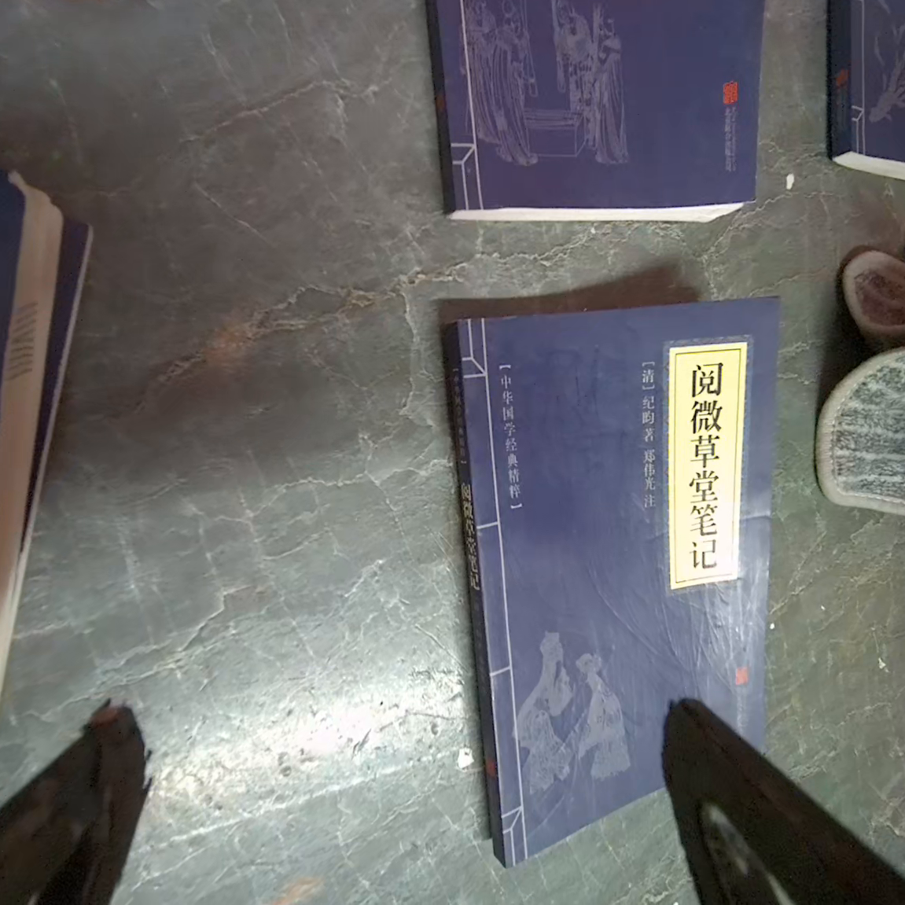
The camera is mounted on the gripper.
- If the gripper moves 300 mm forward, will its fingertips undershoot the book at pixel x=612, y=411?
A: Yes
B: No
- B
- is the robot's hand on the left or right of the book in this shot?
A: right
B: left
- B
